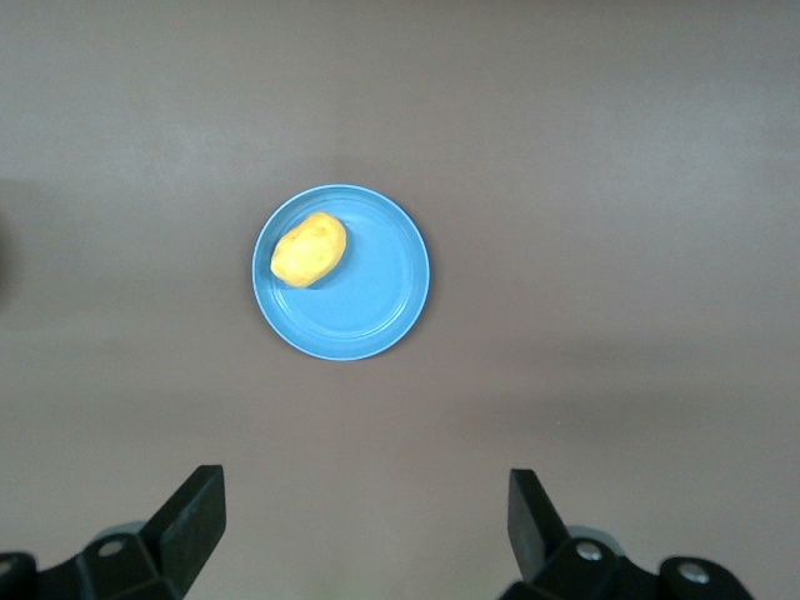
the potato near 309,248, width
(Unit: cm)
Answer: ~6.0 centimetres
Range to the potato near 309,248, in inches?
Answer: ~20.1 inches
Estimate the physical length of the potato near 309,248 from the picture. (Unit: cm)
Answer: ~8.9 centimetres
